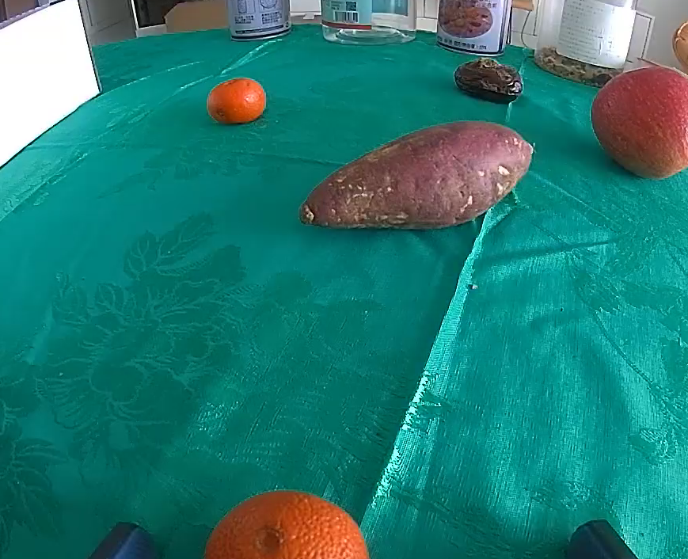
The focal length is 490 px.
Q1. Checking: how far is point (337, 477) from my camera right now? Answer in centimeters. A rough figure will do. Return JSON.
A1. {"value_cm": 12}

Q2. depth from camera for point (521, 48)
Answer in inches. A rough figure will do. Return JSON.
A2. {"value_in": 17}

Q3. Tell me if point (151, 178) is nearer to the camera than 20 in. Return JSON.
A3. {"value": true}

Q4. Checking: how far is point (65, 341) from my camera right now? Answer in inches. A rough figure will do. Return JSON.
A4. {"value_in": 6}

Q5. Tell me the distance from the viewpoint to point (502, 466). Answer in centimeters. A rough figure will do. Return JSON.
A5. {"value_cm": 12}

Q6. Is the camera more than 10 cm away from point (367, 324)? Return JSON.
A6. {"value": true}

